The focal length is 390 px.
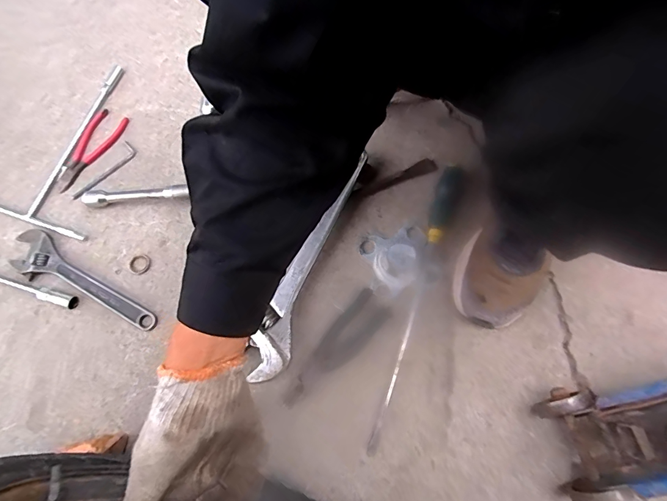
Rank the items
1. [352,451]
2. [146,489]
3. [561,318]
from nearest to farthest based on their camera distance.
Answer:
[146,489] < [352,451] < [561,318]

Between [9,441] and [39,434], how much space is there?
3.8 centimetres

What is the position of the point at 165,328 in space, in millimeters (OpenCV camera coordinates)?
(-233, 108, 544)

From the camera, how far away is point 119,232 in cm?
58.3

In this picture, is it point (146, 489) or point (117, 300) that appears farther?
point (117, 300)

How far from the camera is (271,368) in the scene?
20.15 inches

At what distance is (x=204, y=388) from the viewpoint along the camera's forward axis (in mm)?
307

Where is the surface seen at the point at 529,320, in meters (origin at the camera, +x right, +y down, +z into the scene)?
(0.270, 0.096, 0.540)

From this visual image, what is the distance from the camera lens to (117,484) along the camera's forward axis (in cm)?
39.0

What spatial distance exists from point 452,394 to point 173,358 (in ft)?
1.190

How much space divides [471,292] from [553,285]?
0.135m

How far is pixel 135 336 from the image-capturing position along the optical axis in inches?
21.17

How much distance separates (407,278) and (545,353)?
0.686ft

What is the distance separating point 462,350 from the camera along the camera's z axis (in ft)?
1.740

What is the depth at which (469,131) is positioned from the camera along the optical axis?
63.8 cm

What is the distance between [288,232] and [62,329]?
42.2cm

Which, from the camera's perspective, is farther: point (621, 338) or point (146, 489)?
point (621, 338)

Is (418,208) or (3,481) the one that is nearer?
(3,481)

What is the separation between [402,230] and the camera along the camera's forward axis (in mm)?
571

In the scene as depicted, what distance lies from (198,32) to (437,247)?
1.822 feet

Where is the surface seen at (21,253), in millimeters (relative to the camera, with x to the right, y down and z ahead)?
(-452, 4, 568)

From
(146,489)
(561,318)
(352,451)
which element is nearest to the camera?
(146,489)

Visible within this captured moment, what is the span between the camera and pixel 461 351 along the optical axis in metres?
0.530
